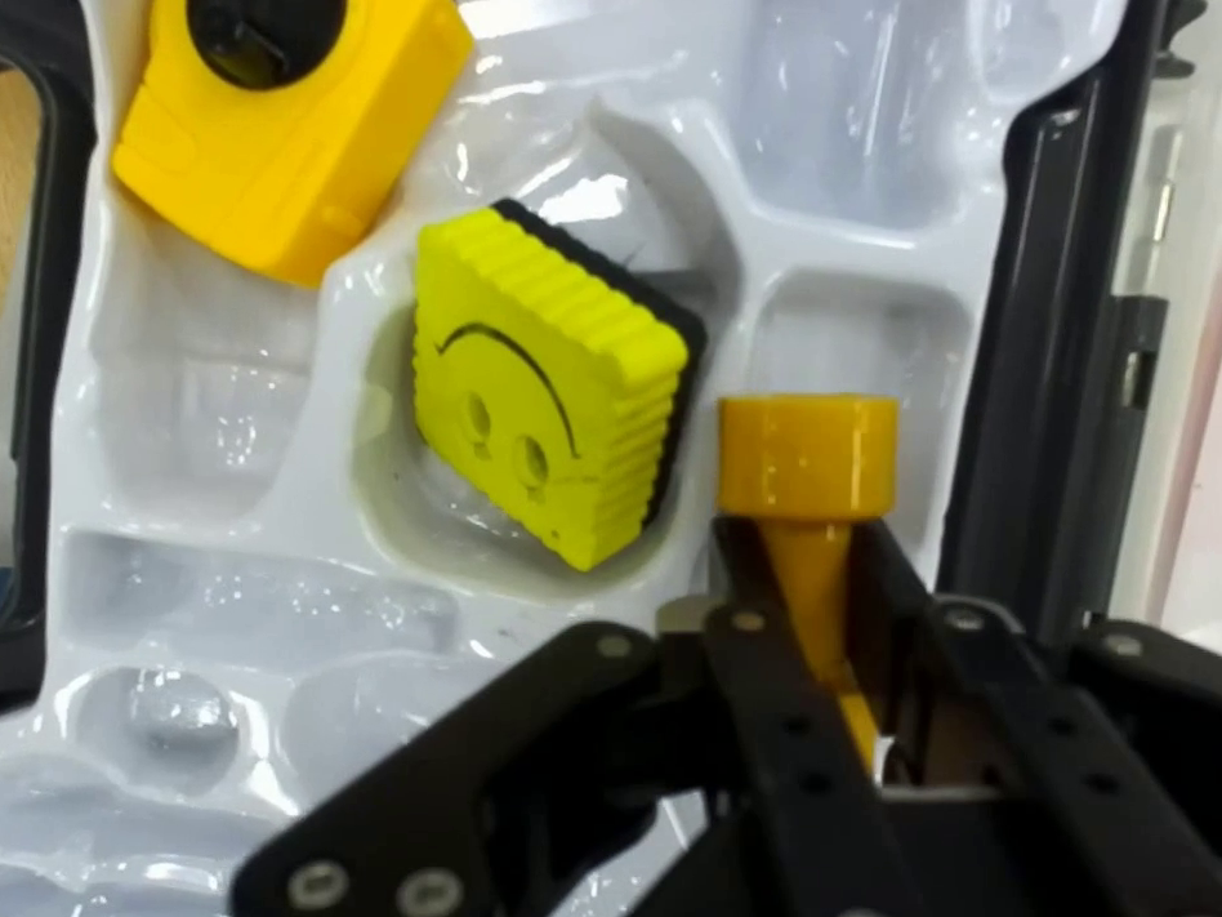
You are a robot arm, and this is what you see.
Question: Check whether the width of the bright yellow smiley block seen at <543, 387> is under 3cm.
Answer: no

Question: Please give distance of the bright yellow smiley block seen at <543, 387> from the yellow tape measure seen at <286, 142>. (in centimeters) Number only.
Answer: 6.3

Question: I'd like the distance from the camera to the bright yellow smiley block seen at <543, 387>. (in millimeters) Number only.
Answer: 153

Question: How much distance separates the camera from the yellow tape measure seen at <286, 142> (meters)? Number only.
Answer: 0.163

